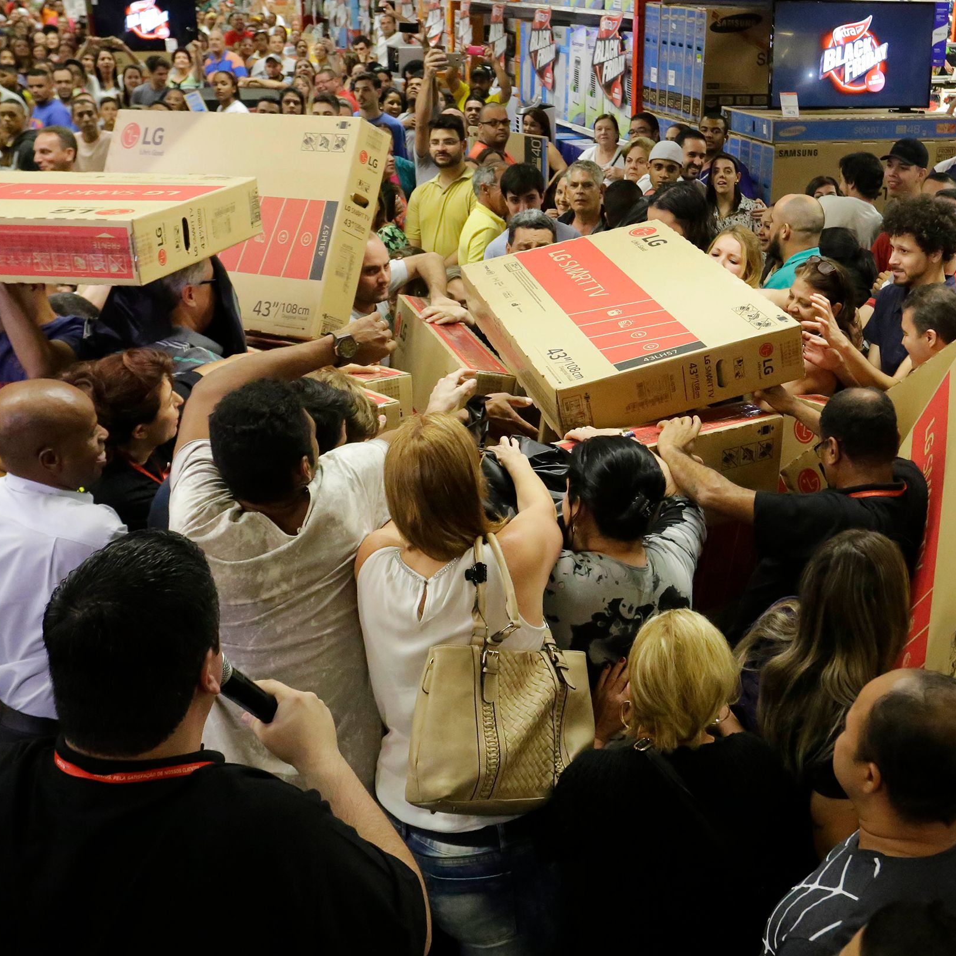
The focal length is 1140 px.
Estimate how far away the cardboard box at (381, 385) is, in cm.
345.5
